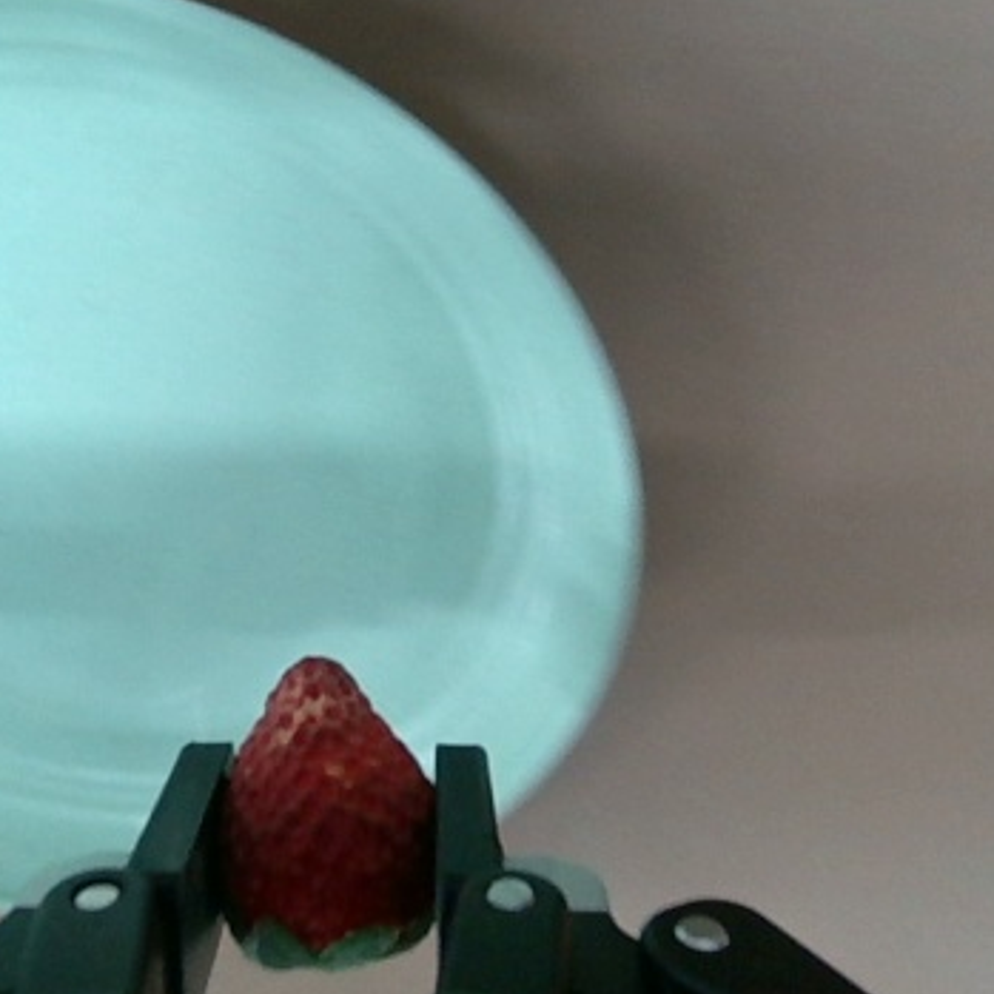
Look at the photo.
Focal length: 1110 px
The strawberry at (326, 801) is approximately 28 mm in width.
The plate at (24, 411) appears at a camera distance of 206 mm.
